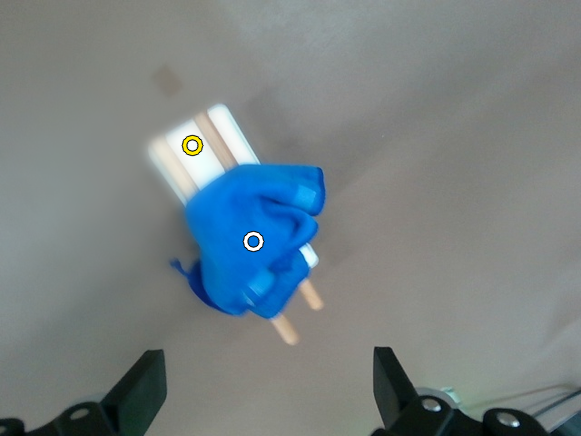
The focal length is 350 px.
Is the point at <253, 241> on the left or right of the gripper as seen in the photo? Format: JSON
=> {"value": "left"}
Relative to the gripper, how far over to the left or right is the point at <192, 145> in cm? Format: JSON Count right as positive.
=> {"right_cm": -10.9}
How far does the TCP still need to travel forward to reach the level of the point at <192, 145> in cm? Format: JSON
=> {"value_cm": 26.5}
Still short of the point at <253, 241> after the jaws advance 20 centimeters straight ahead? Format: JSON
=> {"value": false}
